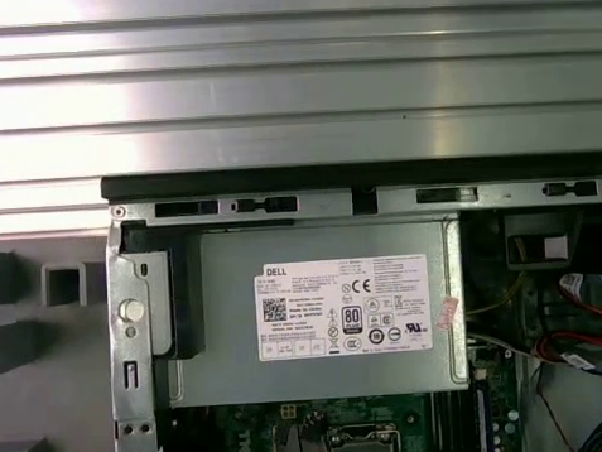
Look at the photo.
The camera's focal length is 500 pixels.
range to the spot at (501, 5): 40.8 cm
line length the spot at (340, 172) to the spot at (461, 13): 26.2 cm
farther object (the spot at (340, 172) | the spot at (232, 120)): The spot at (232, 120)
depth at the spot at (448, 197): 22.0 cm
